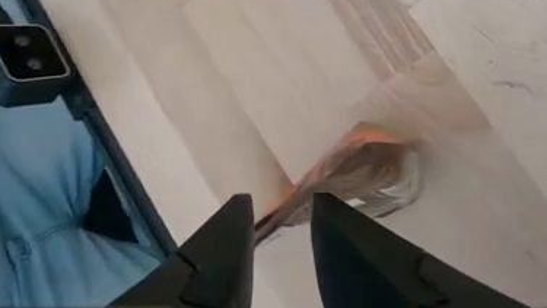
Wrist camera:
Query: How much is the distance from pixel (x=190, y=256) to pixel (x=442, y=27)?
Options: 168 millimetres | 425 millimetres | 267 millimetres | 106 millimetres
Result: 168 millimetres
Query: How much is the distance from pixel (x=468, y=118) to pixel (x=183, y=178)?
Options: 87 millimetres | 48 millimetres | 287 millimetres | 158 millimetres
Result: 158 millimetres
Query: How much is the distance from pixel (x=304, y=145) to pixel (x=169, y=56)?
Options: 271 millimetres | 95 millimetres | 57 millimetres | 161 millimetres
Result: 95 millimetres
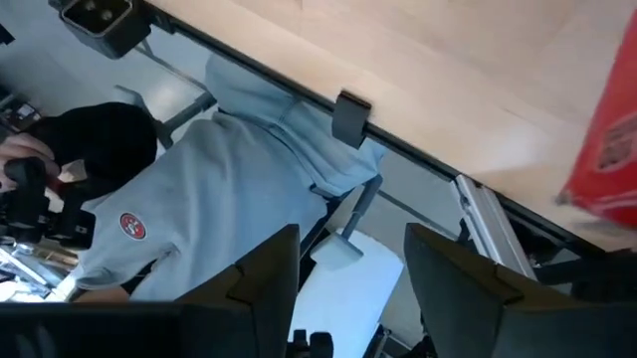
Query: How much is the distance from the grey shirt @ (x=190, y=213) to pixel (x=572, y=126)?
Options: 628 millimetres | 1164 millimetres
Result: 628 millimetres
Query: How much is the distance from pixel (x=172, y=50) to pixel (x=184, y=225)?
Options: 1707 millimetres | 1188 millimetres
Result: 1707 millimetres
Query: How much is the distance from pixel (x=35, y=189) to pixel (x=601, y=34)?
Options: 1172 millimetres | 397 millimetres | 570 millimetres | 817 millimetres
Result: 570 millimetres
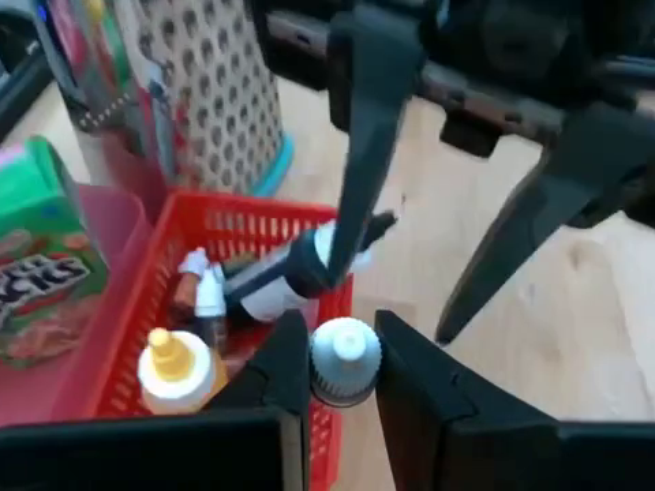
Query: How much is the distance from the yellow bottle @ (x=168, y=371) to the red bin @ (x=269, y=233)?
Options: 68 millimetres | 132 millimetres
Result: 132 millimetres
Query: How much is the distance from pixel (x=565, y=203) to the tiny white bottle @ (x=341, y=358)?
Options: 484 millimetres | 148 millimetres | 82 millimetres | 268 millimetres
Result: 82 millimetres
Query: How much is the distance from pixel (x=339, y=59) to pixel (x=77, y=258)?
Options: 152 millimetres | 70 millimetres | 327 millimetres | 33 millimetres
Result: 152 millimetres
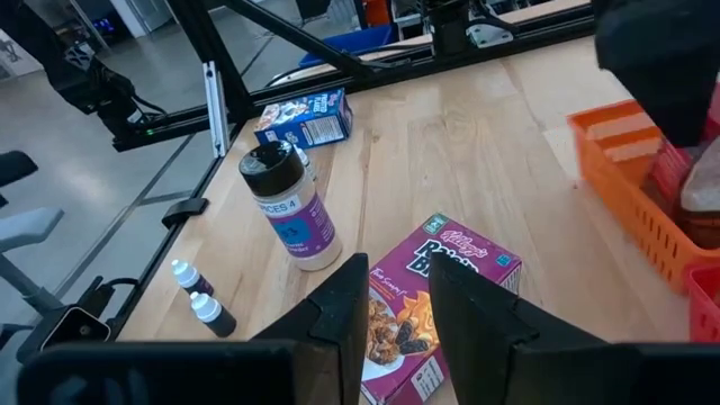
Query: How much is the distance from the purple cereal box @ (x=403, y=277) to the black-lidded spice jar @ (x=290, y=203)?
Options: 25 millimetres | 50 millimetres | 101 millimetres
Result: 101 millimetres
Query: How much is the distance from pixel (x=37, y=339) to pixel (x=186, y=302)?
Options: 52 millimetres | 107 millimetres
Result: 107 millimetres
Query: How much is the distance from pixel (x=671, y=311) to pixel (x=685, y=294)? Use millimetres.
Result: 13 millimetres.
